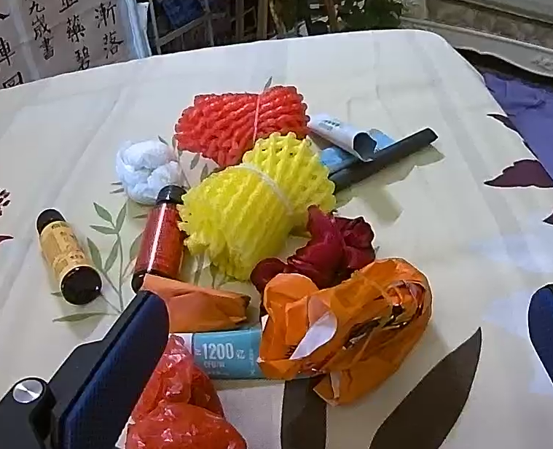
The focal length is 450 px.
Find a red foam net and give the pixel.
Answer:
(238, 118)

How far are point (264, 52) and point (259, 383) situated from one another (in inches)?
13.23

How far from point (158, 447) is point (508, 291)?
0.538 feet

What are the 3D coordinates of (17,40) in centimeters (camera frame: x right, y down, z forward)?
(-66.8, -42.5, 91.5)

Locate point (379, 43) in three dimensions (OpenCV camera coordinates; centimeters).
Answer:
(9.8, -17.8, 40.6)

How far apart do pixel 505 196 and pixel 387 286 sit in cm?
13.0

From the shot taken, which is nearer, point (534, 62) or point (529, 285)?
point (529, 285)

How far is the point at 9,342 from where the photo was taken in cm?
20.8

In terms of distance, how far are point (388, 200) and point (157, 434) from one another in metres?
0.178

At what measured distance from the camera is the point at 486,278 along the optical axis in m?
0.197

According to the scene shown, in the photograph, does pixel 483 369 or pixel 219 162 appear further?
pixel 219 162

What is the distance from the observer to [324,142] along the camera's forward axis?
275 mm

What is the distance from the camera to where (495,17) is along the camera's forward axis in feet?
4.498

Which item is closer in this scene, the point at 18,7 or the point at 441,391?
the point at 441,391

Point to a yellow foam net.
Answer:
(253,207)

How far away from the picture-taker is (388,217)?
237mm

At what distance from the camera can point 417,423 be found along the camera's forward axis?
0.156 metres

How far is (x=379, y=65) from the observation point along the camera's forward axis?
0.367m

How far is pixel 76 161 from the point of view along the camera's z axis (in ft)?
1.066

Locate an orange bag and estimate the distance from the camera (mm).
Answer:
(348, 329), 137 mm
